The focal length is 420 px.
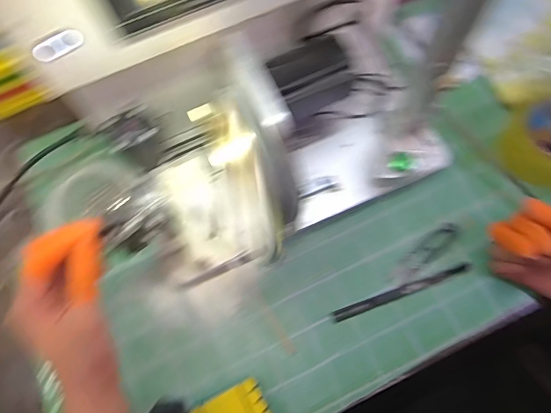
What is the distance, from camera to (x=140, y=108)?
1.390 feet

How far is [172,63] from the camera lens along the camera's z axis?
44.2cm

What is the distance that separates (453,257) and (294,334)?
194mm

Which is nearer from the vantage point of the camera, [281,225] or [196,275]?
[281,225]

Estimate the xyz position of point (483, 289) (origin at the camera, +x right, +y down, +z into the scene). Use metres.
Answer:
(0.222, 0.090, 0.445)

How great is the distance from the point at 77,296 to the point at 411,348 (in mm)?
327

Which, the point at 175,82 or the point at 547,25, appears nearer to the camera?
the point at 175,82

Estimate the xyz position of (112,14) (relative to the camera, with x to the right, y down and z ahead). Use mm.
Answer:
(-112, -132, 287)

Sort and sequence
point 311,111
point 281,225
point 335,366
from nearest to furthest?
1. point 281,225
2. point 335,366
3. point 311,111

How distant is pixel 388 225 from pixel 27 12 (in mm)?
383

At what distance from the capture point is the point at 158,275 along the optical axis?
1.496 feet

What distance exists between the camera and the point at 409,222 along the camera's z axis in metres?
0.47

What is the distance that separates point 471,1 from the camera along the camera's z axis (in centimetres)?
32.4

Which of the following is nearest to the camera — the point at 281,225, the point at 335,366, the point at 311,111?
the point at 281,225

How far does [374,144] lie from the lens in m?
0.48

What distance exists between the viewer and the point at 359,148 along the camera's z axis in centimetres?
47.8

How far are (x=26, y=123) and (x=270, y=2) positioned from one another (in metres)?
0.39

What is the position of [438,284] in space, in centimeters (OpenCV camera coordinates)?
(17.7, 8.4, 45.1)

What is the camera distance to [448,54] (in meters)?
0.37

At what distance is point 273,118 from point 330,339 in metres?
0.26

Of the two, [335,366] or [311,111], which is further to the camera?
[311,111]

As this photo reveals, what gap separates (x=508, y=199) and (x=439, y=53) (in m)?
0.19

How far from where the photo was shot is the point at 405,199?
479 millimetres
